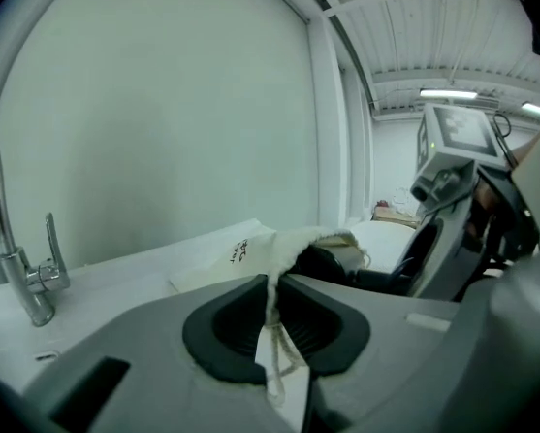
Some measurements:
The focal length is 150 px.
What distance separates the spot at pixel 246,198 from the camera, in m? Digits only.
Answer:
0.567
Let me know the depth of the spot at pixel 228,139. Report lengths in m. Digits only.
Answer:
0.462
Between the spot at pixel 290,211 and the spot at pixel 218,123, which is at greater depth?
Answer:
spot at pixel 290,211
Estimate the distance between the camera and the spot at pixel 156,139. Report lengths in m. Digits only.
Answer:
0.296
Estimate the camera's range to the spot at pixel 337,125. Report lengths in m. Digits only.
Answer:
0.893
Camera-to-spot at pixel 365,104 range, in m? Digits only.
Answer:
1.911
